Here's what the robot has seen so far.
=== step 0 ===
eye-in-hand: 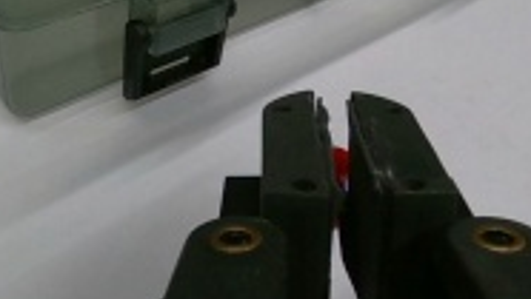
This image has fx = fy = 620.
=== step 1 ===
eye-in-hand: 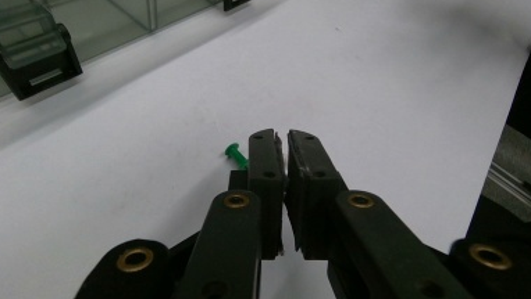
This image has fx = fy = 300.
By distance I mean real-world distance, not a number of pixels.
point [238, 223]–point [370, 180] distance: 93 mm.
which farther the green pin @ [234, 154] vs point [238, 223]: The green pin @ [234, 154].
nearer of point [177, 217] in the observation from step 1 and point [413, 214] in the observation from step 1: Point [177, 217] in the observation from step 1.
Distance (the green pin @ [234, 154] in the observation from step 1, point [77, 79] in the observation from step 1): 79 mm.
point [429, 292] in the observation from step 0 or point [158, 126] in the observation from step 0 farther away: Point [158, 126] in the observation from step 0.
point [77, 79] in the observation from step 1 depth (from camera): 133 mm.
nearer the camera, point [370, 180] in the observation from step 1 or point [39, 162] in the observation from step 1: Point [39, 162] in the observation from step 1.
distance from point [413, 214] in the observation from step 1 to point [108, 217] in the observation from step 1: 126 mm.
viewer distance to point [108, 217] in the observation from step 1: 103 mm.
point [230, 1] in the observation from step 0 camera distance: 143 mm.
